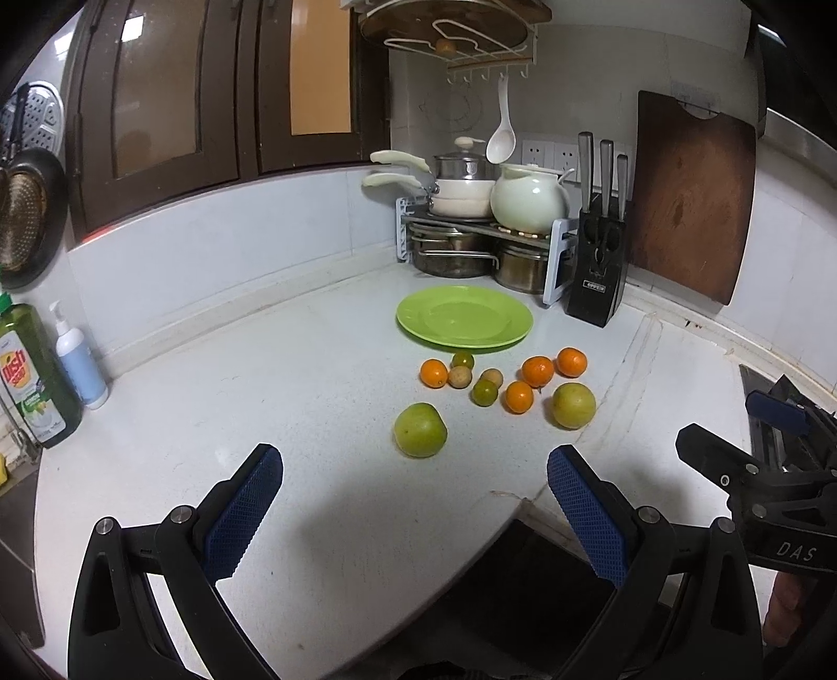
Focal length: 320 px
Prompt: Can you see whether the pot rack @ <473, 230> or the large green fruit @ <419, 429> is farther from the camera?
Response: The pot rack.

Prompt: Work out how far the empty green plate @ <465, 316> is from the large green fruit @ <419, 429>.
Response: 29.6 cm.

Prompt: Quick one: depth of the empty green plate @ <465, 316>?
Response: 53.0 cm.

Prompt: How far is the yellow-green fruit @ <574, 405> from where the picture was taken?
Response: 30.0 cm.

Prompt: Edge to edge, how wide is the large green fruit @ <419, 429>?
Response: 4.7 cm.

